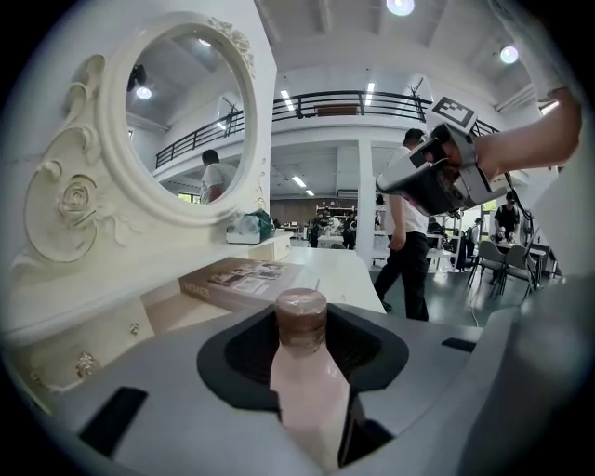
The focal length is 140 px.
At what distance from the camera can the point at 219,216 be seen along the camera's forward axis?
0.34 metres

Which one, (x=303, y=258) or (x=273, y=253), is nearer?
(x=273, y=253)

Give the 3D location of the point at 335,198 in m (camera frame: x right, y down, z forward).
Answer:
(1.199, -1.284, 4.446)

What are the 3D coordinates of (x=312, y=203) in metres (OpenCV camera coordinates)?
(0.477, -1.156, 4.627)

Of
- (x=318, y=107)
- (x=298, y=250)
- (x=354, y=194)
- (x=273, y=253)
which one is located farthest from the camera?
(x=354, y=194)

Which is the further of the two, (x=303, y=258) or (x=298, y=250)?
(x=298, y=250)

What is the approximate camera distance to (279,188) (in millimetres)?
4663

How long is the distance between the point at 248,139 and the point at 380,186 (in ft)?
1.70

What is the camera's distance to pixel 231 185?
0.44 metres

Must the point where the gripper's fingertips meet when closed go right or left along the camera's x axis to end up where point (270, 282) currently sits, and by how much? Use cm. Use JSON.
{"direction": "left", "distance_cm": 6.0}

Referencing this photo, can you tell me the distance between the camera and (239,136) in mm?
2395

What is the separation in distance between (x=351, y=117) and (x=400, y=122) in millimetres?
872

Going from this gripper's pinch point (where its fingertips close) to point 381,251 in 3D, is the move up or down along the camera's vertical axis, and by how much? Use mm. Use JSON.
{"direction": "down", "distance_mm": 233}

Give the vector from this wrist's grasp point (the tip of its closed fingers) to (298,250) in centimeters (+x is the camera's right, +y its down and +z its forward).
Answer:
(-0.7, 0.9, 55.1)

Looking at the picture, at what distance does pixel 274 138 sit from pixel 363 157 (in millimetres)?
1668

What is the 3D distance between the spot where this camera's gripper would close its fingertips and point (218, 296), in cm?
18.1

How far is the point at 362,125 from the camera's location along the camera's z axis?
6.247 ft

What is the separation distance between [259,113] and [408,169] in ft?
2.03

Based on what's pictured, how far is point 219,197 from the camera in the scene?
381 millimetres

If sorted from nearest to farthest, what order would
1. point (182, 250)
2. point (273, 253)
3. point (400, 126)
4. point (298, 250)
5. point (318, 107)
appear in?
point (182, 250)
point (273, 253)
point (298, 250)
point (400, 126)
point (318, 107)

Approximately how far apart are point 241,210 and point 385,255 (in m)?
2.84

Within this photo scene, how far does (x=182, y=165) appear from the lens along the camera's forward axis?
2.91m

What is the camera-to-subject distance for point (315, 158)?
312.0cm

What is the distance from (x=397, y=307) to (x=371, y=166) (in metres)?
2.07

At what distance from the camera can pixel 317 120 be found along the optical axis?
204.4 centimetres

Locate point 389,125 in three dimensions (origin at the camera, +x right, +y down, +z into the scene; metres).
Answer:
(1.540, -1.904, 1.770)

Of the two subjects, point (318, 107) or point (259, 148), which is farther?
point (318, 107)
